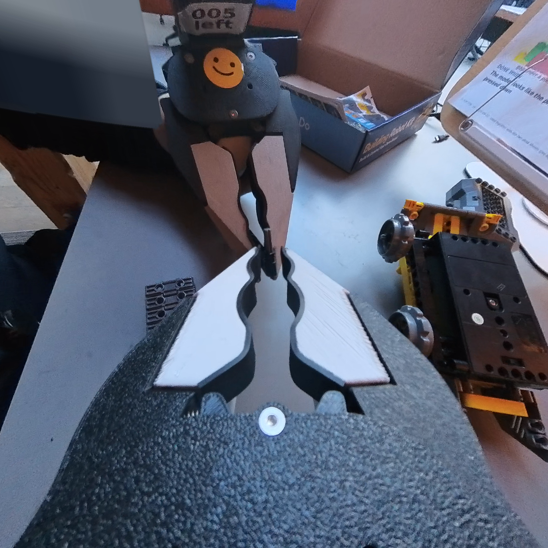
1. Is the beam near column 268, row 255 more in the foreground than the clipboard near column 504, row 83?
yep
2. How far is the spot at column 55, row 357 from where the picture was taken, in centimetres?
approx. 16.0 centimetres
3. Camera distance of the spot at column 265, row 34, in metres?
approx. 0.567 metres
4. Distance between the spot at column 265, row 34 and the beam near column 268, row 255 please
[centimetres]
approx. 70.8 centimetres
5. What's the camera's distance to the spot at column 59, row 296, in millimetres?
approx. 184 millimetres
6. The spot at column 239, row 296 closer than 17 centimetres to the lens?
yep
